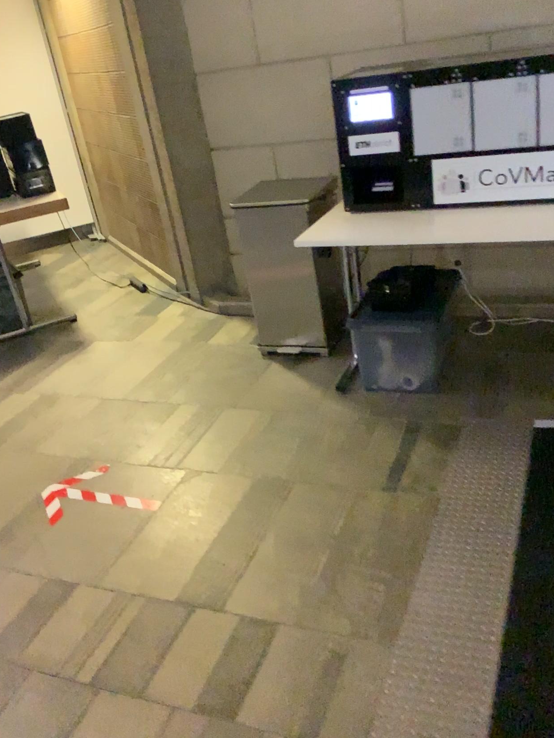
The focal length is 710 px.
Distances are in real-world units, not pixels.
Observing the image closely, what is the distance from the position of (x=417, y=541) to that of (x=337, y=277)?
1.82 metres

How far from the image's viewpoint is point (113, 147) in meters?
4.86

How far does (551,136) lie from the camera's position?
8.02 feet

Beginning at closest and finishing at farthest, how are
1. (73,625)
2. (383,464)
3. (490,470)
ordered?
(73,625) → (490,470) → (383,464)

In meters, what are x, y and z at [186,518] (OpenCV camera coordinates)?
(-0.31, 0.51, 2.43)

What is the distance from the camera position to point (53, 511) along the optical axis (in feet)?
8.46

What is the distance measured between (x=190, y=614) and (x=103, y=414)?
1364mm

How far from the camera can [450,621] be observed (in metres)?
1.84

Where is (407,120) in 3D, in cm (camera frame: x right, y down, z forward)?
(49, -94, 264)

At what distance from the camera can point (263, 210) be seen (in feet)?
10.4

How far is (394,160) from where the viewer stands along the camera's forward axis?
8.89 ft

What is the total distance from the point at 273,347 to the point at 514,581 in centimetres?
182

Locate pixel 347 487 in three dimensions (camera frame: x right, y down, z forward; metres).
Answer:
(0.24, 0.41, 2.44)

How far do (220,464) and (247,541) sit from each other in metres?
0.47

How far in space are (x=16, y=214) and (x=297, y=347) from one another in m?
1.84

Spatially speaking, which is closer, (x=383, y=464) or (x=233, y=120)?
(x=383, y=464)

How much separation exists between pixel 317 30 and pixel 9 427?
238 centimetres

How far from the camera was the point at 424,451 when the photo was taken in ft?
8.37

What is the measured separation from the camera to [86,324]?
426 cm

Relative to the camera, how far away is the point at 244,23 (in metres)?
3.53

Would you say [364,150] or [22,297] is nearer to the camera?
[364,150]

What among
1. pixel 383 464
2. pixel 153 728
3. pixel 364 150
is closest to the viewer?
pixel 153 728
